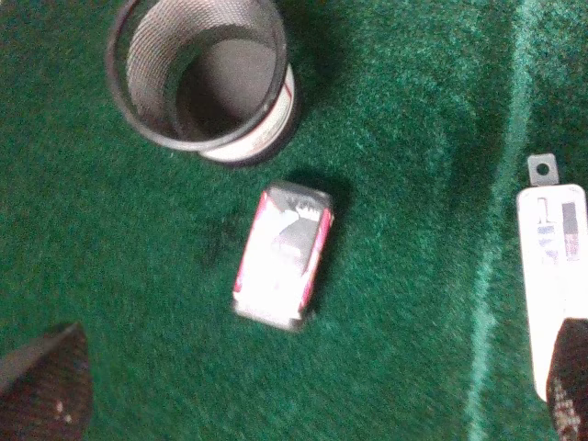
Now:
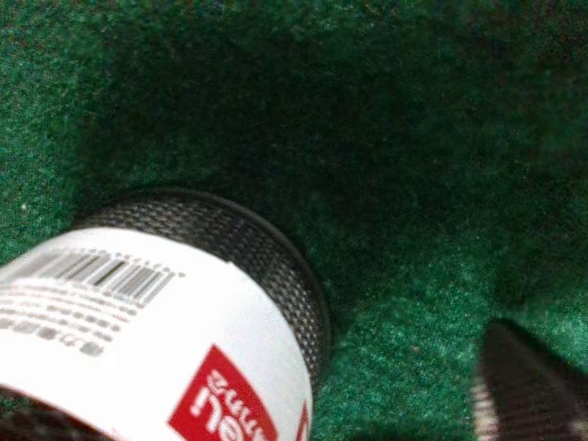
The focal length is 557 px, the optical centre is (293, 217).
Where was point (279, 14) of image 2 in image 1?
out of view
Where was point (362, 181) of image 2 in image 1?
[327, 56]
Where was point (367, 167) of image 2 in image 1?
[330, 50]
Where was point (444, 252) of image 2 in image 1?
[351, 90]
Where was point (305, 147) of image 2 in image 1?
[309, 38]
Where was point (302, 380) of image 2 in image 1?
[291, 87]
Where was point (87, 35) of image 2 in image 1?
out of view
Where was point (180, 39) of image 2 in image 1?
out of view
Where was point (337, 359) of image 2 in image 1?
[298, 131]
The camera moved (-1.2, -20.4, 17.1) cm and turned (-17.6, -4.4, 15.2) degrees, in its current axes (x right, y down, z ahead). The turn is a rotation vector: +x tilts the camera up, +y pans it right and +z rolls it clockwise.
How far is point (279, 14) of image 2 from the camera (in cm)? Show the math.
Same point in image 1: out of view, so can't triangulate
Depth by eye ≈ 13.1 cm
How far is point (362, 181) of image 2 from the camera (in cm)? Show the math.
Same point in image 1: (327, 56)
Lens distortion: small
Corrected for the turn = (327, 56) rotated by (17.6, 4.4, -15.2) degrees = (303, -165)
Disparity in y = -165 - 181 = -346 px
Pixels from centre = -165 - 217 = -382 px
Depth = (focal length × move down - pixels from centre × move ahead) / disparity = (557 × (-20.4) - (-382) × 17.1) / (-346) = (-11362.8 - (-6532.2)) / (-346) = -4830.6 / (-346) = 14.0 cm
